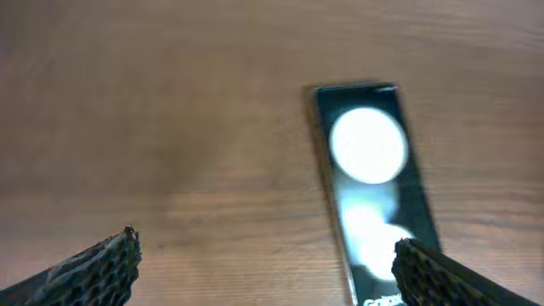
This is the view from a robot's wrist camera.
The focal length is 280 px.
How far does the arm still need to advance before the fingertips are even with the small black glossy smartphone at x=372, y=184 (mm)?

roughly 96 millimeters

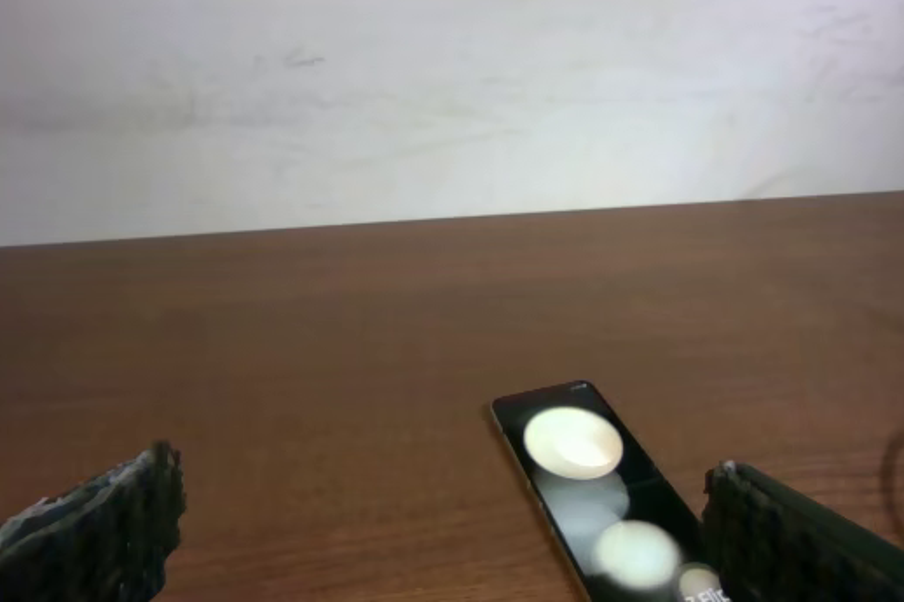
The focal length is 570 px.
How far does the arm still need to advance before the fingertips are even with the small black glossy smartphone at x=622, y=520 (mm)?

roughly 134 millimeters

